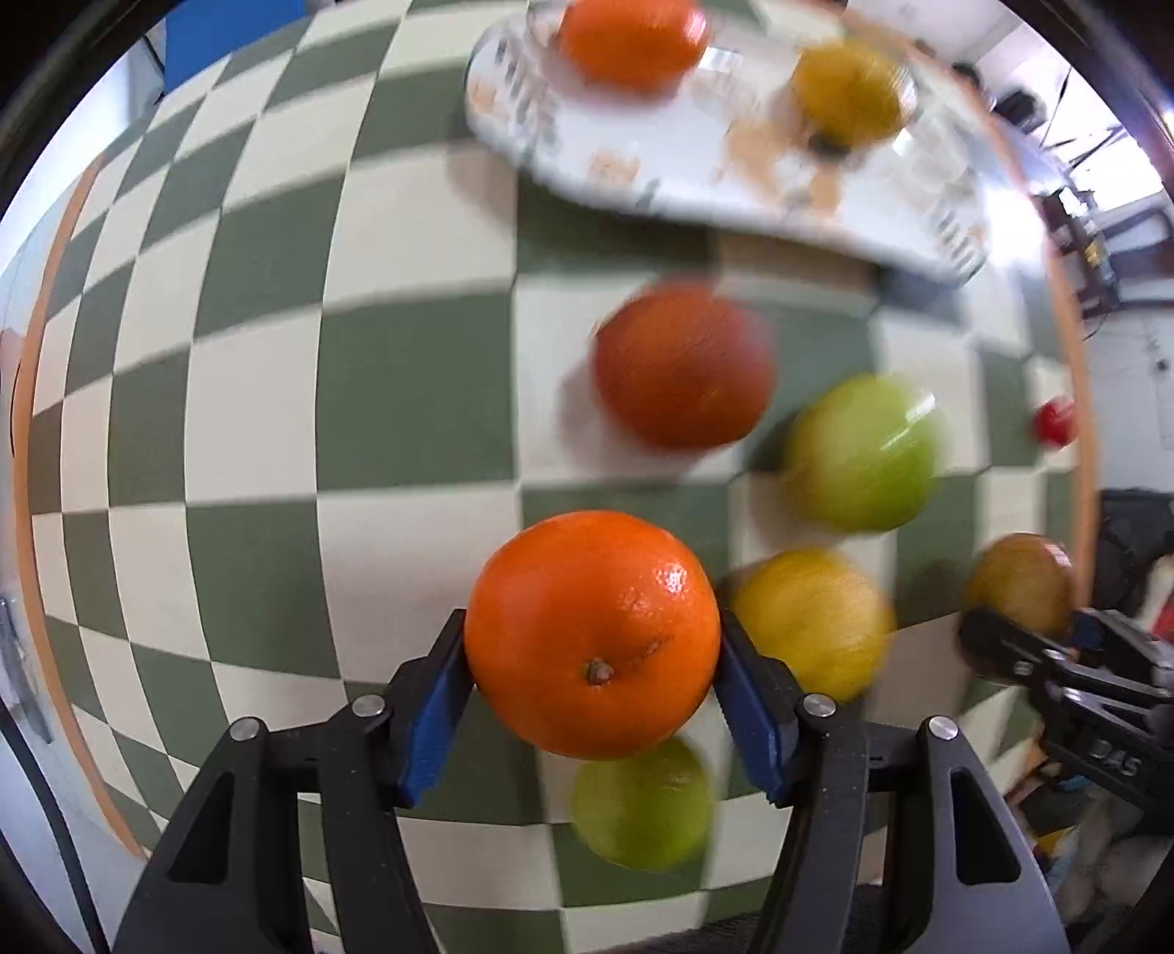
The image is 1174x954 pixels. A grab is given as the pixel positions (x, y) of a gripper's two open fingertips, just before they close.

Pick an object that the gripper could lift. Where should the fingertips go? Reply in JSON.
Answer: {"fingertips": [[857, 366], [858, 553]]}

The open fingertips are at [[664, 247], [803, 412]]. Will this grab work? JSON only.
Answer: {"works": false, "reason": "slips"}

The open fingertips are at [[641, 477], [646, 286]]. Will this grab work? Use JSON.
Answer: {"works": true}

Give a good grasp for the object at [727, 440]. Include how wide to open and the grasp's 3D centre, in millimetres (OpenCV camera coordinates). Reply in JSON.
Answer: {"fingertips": [[597, 294], [746, 468]], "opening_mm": 78, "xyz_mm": [28, -40, 144]}

